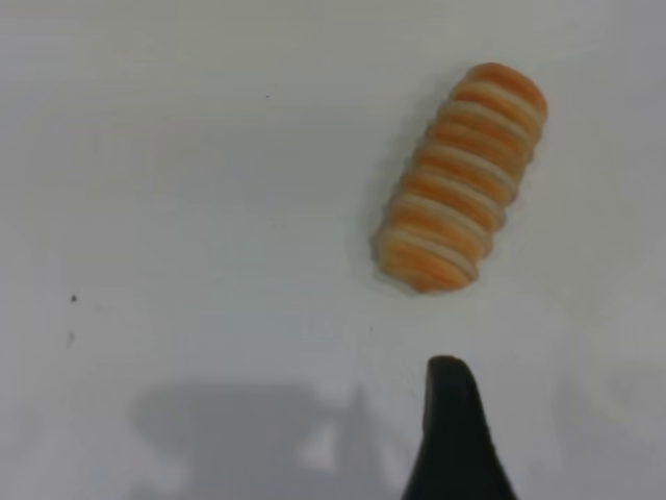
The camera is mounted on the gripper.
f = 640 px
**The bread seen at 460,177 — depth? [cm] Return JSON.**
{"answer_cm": 31.5}

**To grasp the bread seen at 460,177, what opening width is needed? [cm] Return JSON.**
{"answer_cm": 5.7}

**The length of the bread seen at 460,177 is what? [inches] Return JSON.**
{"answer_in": 4.7}

